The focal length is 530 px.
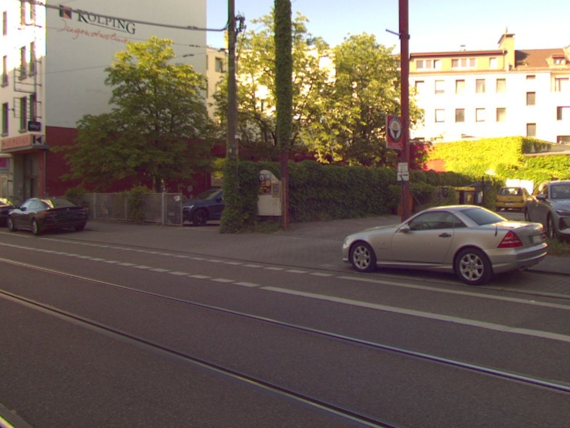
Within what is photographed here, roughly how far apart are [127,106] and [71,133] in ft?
19.4

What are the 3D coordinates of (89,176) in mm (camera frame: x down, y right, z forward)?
(-2271, -11870, 33910)

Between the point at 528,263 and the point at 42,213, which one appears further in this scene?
the point at 42,213

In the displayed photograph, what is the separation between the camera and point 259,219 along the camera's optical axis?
19401mm

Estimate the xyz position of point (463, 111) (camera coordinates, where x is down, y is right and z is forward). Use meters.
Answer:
(-10.58, 18.99, 54.65)

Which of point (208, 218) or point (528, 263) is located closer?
point (528, 263)

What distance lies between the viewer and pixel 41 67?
106ft

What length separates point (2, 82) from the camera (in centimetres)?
3729

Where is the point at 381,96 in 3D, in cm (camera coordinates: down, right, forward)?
(-860, 729, 3931)

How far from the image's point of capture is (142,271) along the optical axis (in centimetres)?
1117

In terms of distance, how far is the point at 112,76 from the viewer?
34706 millimetres

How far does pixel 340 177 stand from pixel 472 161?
2057 cm

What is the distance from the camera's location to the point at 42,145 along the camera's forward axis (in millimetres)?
32041

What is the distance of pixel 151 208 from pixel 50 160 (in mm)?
11788

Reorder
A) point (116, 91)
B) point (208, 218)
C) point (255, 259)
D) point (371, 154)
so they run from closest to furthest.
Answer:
1. point (255, 259)
2. point (208, 218)
3. point (116, 91)
4. point (371, 154)

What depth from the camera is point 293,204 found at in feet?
67.4

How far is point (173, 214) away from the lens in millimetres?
22607

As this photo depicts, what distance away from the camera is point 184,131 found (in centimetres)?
3204

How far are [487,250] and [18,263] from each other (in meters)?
9.99

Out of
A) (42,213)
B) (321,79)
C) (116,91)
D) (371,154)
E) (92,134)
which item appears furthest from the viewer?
(371,154)

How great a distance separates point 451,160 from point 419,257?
32.8 m

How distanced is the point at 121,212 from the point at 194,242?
9956 millimetres
